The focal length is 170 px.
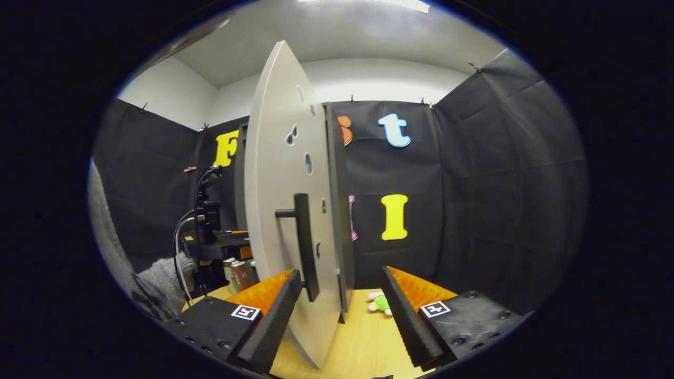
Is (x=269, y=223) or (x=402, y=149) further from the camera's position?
(x=402, y=149)

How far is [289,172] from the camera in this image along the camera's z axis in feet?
0.638

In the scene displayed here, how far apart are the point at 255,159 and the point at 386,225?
85.7cm

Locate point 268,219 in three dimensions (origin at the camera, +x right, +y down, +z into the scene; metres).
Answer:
(-0.062, 0.026, 0.139)

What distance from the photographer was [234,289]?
21.69 inches

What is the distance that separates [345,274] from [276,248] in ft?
1.268

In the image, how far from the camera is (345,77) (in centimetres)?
98.2

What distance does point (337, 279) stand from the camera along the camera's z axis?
17.02 inches

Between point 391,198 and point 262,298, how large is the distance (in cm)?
87.3

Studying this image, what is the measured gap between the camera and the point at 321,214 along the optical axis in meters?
0.341

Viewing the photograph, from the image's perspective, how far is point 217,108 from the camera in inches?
42.28

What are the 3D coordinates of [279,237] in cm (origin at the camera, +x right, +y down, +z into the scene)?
(-5.8, 4.9, 15.3)

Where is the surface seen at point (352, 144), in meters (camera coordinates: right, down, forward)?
(0.081, -0.316, 0.909)

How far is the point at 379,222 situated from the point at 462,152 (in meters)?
0.636

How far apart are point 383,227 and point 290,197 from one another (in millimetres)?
782

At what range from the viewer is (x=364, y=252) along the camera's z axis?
88.3 cm

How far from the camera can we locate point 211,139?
0.890m

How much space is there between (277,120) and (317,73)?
1303mm

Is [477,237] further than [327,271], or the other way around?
[477,237]

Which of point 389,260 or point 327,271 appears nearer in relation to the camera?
point 327,271

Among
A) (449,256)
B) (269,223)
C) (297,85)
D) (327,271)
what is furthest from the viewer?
(449,256)

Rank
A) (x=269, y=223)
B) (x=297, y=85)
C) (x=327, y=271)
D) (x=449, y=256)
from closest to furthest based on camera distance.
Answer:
(x=269, y=223), (x=297, y=85), (x=327, y=271), (x=449, y=256)

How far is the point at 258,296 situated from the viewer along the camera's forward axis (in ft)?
0.279
